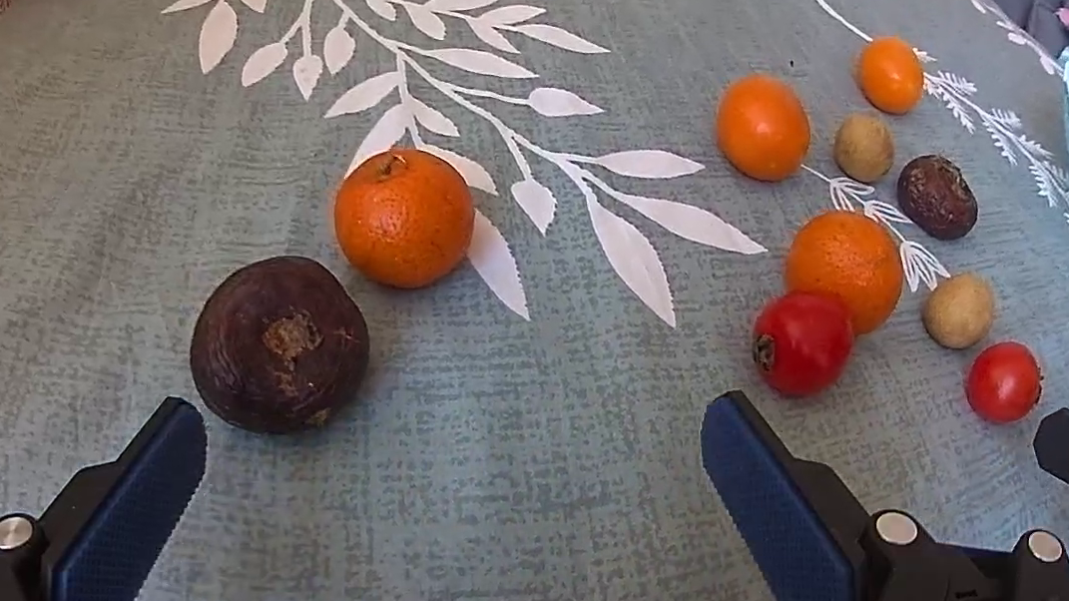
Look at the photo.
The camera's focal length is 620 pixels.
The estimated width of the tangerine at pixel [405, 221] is 3.8 centimeters.
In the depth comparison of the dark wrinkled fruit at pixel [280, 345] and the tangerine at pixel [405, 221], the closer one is the dark wrinkled fruit.
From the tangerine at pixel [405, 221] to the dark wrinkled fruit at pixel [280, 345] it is 4.6 centimeters.
